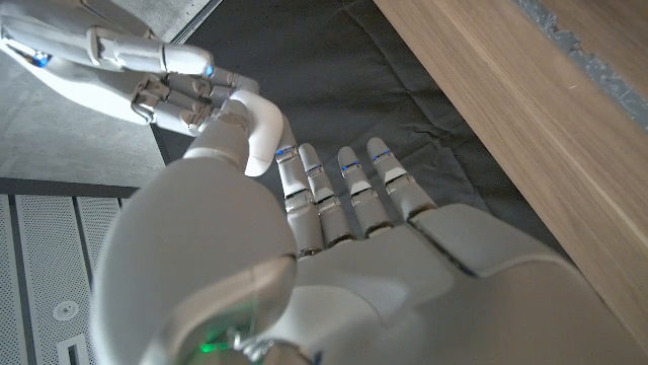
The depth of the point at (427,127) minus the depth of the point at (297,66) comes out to -14 centimetres.
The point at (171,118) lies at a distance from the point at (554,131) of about 42 centimetres.
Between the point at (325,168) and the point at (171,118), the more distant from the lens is the point at (325,168).
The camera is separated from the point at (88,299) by 100 centimetres.
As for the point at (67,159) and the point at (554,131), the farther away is the point at (67,159).
